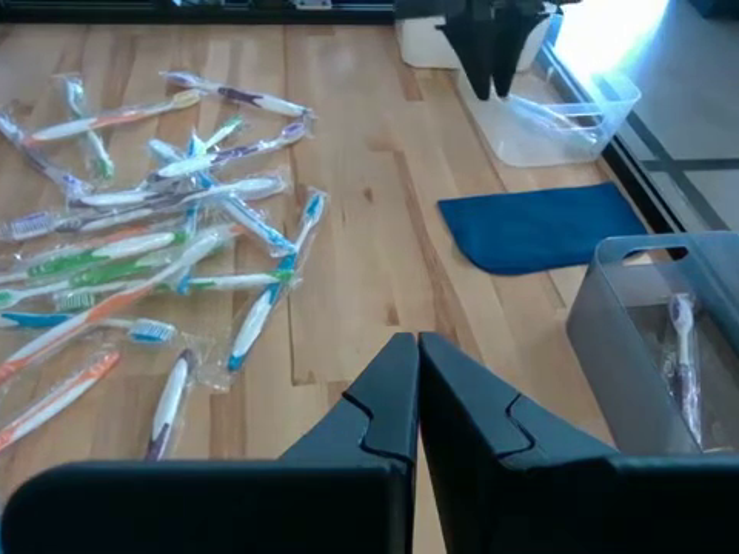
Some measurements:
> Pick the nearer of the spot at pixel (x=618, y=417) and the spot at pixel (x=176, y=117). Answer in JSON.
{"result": "spot at pixel (x=618, y=417)"}
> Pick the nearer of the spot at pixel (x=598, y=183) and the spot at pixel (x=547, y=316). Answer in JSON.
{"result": "spot at pixel (x=547, y=316)"}
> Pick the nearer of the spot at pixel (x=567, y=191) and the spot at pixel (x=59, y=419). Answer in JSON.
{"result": "spot at pixel (x=59, y=419)"}
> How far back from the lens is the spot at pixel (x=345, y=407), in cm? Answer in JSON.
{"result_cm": 7.2}
